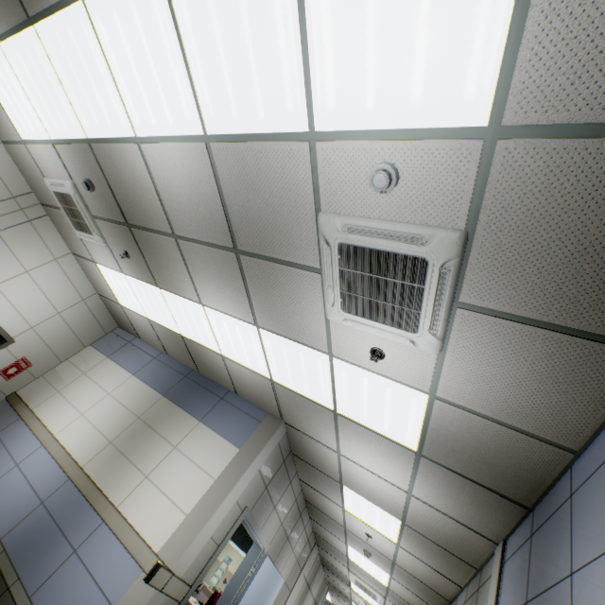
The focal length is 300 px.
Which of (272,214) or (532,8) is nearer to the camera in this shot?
(532,8)

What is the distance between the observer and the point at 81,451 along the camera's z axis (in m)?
4.77

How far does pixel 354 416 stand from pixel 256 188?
105 inches

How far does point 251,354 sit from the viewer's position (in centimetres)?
409

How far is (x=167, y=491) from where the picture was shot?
4145mm

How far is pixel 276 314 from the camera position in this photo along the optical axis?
324cm

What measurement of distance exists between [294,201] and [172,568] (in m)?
4.20

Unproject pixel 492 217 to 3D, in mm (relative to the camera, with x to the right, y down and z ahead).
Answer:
(1006, -449, 1605)

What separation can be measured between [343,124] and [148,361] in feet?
19.8

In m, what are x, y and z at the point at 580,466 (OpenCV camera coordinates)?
(1.90, 1.12, 2.07)

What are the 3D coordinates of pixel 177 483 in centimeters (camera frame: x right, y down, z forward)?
(-174, 252, 421)

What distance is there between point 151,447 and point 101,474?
2.35ft

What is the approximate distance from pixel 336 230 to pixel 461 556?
4.61 meters

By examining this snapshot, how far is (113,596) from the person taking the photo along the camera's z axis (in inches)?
131

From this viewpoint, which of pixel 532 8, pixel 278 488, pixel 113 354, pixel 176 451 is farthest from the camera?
pixel 113 354

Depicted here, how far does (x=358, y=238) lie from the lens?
207 centimetres

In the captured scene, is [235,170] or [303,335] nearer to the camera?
[235,170]

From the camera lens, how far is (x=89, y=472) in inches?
177

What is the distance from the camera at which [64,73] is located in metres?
2.97

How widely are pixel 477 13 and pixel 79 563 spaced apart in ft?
19.5

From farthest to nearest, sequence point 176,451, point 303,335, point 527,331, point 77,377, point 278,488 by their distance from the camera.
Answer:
point 77,377, point 278,488, point 176,451, point 303,335, point 527,331

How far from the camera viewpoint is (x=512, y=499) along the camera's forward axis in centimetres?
278

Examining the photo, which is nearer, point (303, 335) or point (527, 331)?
point (527, 331)
